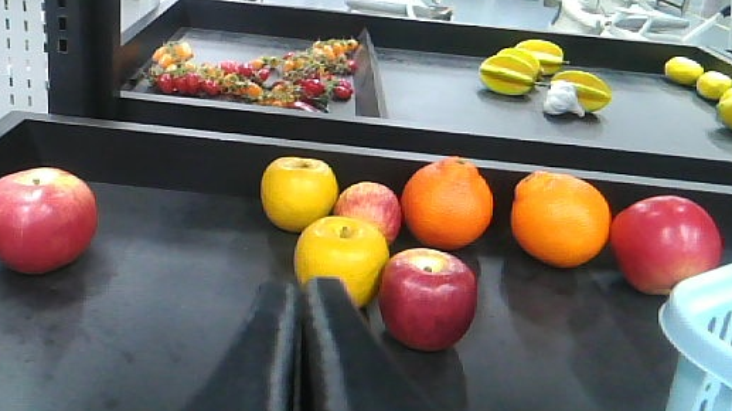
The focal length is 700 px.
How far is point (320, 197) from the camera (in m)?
0.72
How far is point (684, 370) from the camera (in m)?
0.38
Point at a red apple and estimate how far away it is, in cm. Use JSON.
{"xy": [428, 299], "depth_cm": 55.3}
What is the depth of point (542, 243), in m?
0.71
